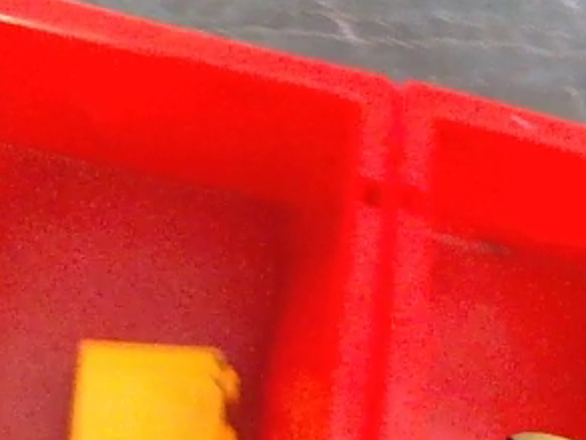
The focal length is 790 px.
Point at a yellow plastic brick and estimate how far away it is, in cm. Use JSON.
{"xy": [149, 400], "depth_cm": 20.7}
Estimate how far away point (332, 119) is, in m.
0.213
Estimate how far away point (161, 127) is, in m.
0.229
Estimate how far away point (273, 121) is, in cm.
21.9
